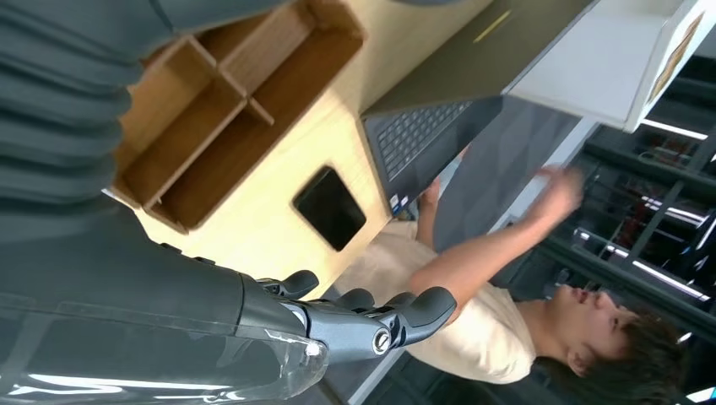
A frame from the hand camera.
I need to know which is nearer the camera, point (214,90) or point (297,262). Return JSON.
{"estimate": "point (214,90)"}
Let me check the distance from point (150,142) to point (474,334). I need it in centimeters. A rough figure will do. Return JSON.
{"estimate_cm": 61}
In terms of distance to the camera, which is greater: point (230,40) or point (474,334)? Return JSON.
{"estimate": "point (474,334)"}
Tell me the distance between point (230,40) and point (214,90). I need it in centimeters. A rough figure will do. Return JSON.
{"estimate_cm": 4}
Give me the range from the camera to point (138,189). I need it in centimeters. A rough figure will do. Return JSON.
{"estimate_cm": 25}
